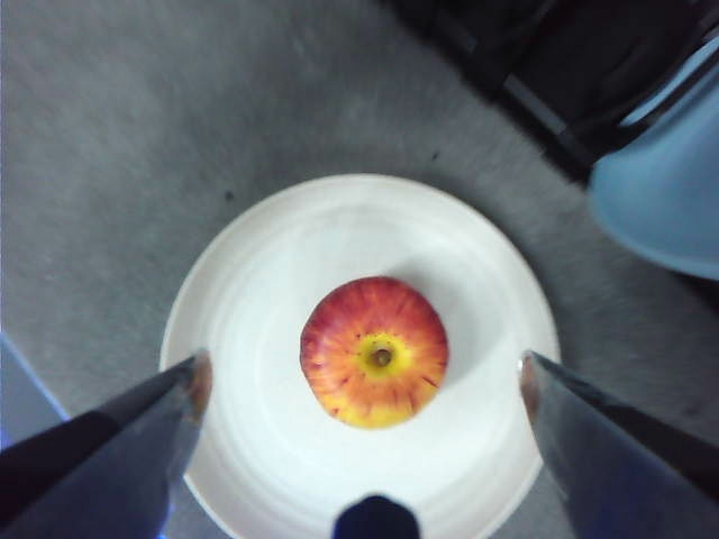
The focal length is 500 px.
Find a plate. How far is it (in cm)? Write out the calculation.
Location: (260, 286)
Edges: (161, 356), (557, 356)
Size in the image = 557 - 161 = 396 px
Real size ≈ 19.9 cm
Distance = focal length * real size / size in the image = 500 * 19.9 / 396 = 25.1 cm
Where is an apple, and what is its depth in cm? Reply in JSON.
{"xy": [373, 352], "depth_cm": 21.4}
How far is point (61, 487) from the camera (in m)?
0.07
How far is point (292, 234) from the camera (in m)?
0.27
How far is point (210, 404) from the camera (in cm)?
27.2
